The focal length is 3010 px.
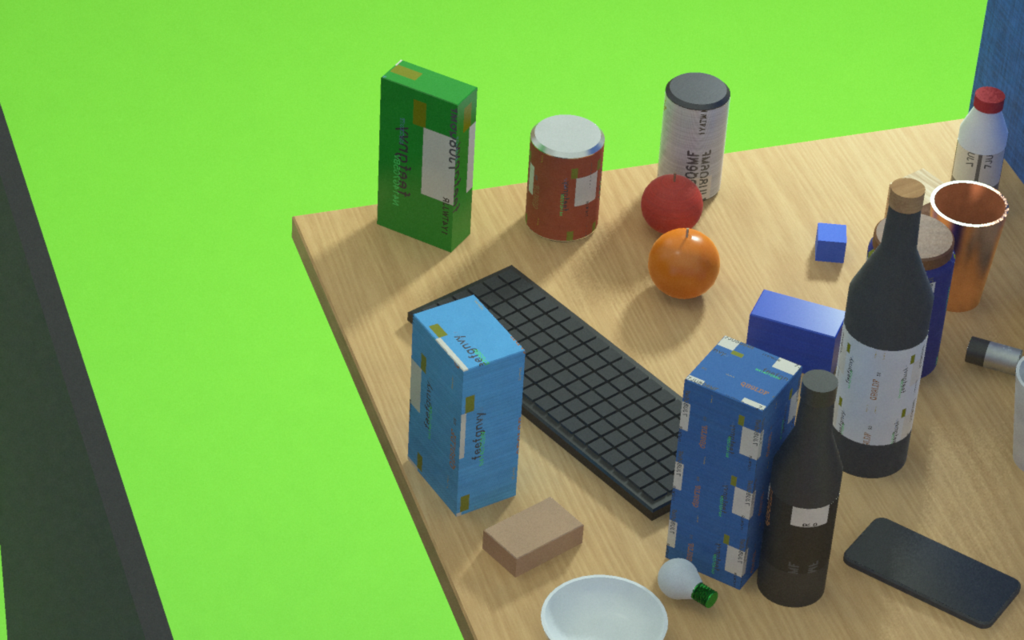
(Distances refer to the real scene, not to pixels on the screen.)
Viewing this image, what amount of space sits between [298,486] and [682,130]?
1.123 metres

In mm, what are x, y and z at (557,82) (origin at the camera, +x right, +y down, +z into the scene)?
(71, -375, 4761)

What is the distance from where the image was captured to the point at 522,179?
455.0 cm

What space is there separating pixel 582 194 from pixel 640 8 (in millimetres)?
1996

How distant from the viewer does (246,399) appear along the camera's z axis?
4113mm

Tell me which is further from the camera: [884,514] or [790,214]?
[790,214]

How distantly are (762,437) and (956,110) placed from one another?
231.2 centimetres

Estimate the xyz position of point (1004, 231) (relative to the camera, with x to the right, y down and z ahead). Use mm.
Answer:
(503, -90, 3080)

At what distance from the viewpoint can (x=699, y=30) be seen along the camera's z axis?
4.903m

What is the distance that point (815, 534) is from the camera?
2575mm

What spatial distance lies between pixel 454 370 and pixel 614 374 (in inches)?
10.79

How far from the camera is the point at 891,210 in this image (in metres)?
2.617

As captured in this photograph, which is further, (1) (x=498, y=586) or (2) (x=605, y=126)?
(2) (x=605, y=126)

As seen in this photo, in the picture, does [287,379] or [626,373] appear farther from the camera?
[287,379]

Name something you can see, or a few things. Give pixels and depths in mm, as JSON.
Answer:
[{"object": "keyboard", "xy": [586, 390], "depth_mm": 2819}, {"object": "bottle", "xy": [802, 500], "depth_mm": 2550}]

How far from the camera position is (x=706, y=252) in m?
2.930

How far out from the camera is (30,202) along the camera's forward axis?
104.26 inches

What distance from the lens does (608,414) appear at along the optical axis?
279.4 centimetres
